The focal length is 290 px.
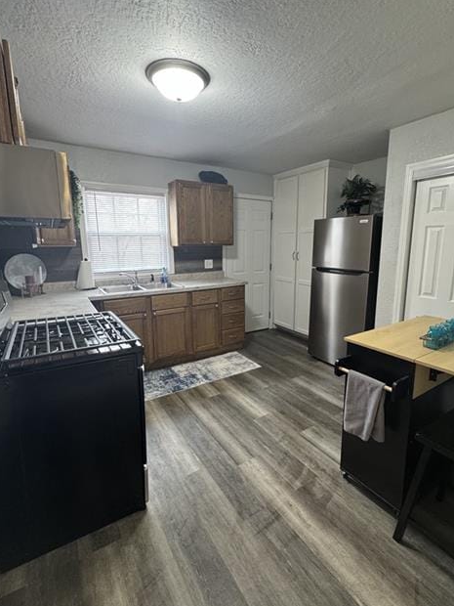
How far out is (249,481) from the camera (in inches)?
74.0

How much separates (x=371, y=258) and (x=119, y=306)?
264cm

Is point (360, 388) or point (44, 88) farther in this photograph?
point (44, 88)

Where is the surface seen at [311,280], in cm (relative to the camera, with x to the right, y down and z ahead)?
(108, -30, 363)

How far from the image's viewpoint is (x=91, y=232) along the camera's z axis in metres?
3.49

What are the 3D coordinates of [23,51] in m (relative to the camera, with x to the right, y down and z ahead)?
(-1.12, -1.39, 1.64)

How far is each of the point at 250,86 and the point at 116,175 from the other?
6.96 ft

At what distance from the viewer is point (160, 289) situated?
3.37 m

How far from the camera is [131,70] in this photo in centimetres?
180

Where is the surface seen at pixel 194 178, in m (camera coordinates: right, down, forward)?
(-0.43, -1.71, 3.97)

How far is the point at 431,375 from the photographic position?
1.48 m

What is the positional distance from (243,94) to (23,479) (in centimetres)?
259

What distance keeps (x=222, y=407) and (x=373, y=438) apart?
4.68 ft

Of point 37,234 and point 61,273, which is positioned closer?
point 37,234

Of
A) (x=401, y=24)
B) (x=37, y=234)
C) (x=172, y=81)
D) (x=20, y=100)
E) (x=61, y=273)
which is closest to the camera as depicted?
(x=401, y=24)

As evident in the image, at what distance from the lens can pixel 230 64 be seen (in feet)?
5.58

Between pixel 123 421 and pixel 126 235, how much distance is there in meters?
2.69

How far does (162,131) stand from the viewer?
2795 millimetres

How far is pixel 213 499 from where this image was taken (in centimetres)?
176

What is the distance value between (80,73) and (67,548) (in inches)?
105

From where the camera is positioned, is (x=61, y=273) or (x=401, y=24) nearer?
(x=401, y=24)

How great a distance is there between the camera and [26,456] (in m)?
1.39

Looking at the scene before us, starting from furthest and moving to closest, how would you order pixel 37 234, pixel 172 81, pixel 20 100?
pixel 37 234
pixel 20 100
pixel 172 81
